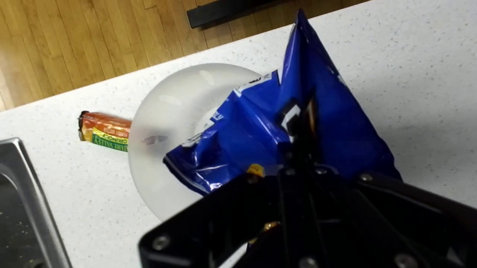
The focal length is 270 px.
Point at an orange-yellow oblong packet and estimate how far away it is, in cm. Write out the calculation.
Pixel: (106, 130)
Edge pixels: (100, 145), (108, 114)
Size in the image = √((108 − 100)² + (145 − 114)²) = 32 px
Real size ≈ 4.4 cm
Depth = focal length × real size / size in the image = 270 × 4.4 / 32 = 37.1 cm
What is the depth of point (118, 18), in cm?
126.1
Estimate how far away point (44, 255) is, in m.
0.452
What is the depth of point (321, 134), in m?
0.153
